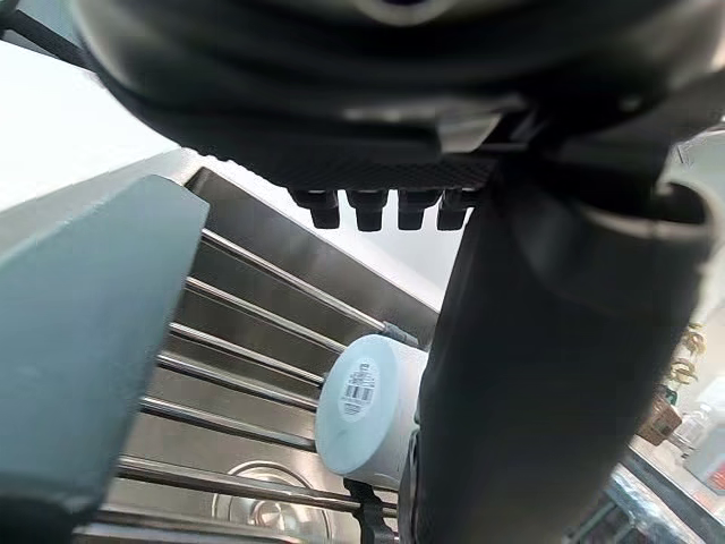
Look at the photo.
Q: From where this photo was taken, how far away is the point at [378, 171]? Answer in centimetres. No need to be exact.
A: 7 centimetres.
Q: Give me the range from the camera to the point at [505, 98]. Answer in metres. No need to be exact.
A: 0.04 metres.
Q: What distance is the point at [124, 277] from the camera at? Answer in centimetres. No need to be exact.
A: 8 centimetres.
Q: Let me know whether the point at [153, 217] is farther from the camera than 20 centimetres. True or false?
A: False.
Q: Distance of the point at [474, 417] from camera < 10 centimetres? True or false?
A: True.
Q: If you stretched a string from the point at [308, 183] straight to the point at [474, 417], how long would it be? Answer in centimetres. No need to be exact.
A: 6 centimetres.
